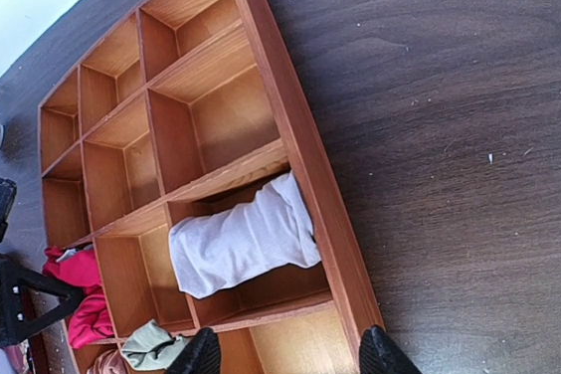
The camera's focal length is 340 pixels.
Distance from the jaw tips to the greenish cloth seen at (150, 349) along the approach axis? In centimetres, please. approximately 5.5 cm
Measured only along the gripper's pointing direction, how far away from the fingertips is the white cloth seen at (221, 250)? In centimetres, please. approximately 7.7 cm
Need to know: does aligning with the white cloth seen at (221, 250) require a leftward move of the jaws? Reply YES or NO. YES
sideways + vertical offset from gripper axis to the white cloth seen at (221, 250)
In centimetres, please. left 3.5 cm; down 2.3 cm
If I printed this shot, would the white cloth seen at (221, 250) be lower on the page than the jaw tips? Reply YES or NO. NO
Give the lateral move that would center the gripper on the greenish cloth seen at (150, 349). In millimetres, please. left 85 mm
